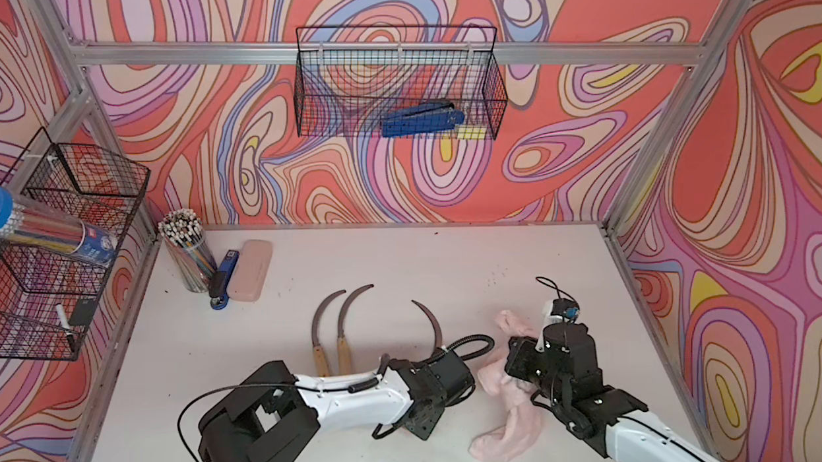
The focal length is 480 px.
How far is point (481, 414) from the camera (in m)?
0.918
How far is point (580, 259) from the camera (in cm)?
116.1
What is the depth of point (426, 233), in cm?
123.7
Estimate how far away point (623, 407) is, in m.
0.611
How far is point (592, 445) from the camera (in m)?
0.621
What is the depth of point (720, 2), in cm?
85.3
